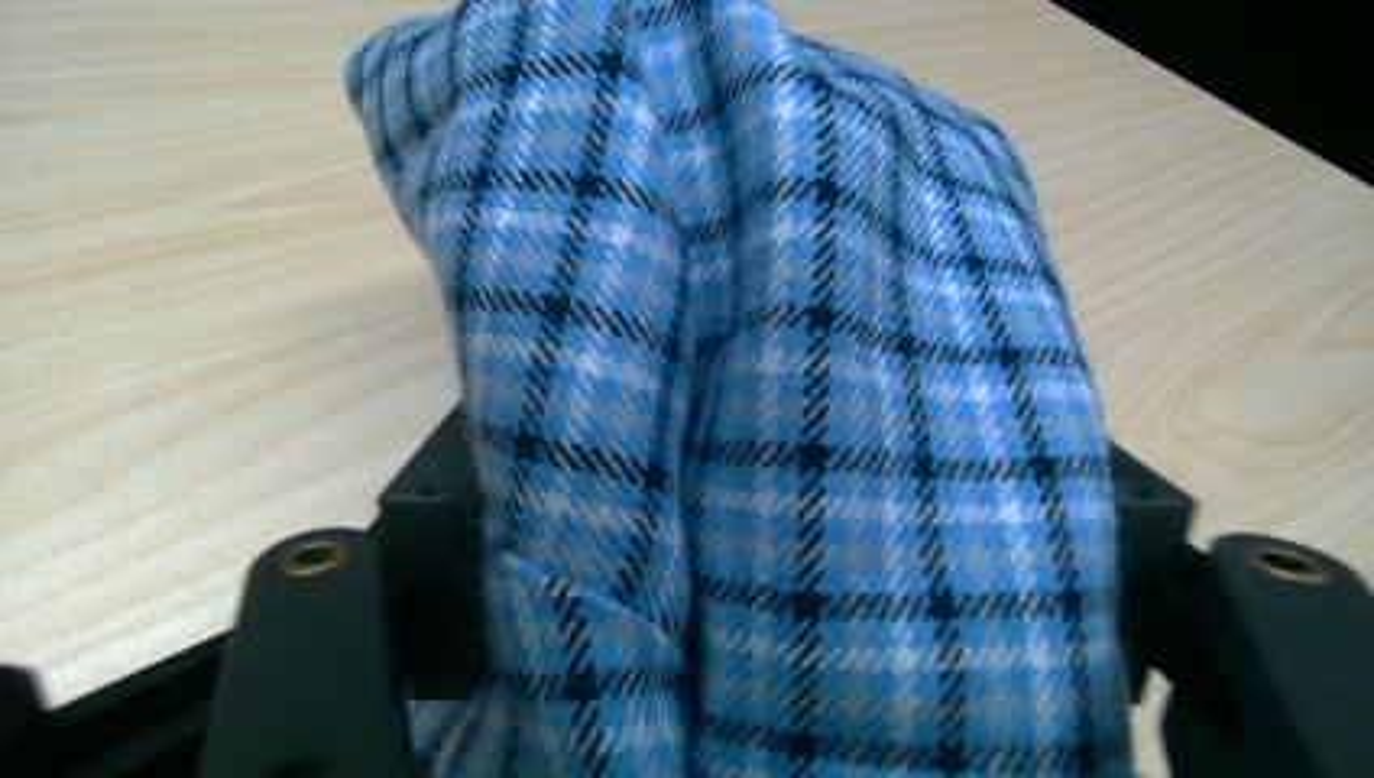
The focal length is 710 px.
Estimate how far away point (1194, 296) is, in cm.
23.3
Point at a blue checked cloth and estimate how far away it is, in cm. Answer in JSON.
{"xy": [798, 575], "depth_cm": 6.4}
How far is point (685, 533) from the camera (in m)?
0.068
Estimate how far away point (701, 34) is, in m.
0.075
